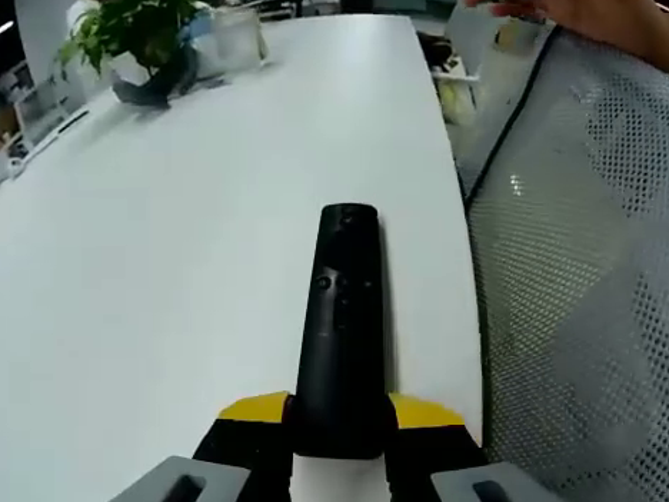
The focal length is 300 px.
Prompt: Which has the lower depth value, point [172, 123] or point [83, 210]? Reply in plain English.
Response: Of the two, point [172, 123] and point [83, 210], the one nearest the camera is point [83, 210].

Prompt: Distance between point [296, 325] and point [265, 389] please
Reply in plain English.
Response: The distance separating point [296, 325] and point [265, 389] is roughly 4.0 centimeters.

Prompt: What's the depth to point [265, 389]? Reply in plain English.
Response: The camera's distance to point [265, 389] comes out to 14.0 centimeters.

Prompt: What's the distance to point [296, 325] from the camera position? Reply in plain English.
Response: The distance from the camera to point [296, 325] is 16.3 centimeters.

Prompt: What's the distance from my viewpoint to point [136, 424]? Reply in plain English.
Response: In camera coordinates, point [136, 424] has a depth of 12.5 centimeters.

Prompt: checking depth order, point [426, 169] or point [196, 335] nearer the camera? Reply in plain English.
Response: Of point [426, 169] and point [196, 335], the lower depth value goes to point [196, 335].

Prompt: What is the Euclidean distance between point [196, 335] and point [172, 123]? Reply in plain English.
Response: The actual distance between point [196, 335] and point [172, 123] is close to 35.1 centimeters.

